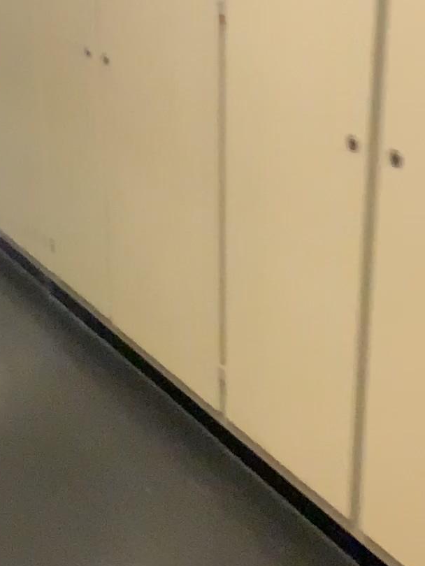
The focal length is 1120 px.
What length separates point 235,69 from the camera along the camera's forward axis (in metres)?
2.51

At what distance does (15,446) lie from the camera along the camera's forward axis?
299 cm

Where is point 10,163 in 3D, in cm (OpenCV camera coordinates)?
(-74, -44, 410)

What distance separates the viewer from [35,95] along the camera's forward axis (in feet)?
12.2

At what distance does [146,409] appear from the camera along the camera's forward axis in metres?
3.20

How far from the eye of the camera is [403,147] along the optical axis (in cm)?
202

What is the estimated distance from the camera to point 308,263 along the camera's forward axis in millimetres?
2370

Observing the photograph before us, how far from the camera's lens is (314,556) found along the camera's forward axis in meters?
2.51

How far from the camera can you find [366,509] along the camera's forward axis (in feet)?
7.62

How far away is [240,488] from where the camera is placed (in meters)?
2.80
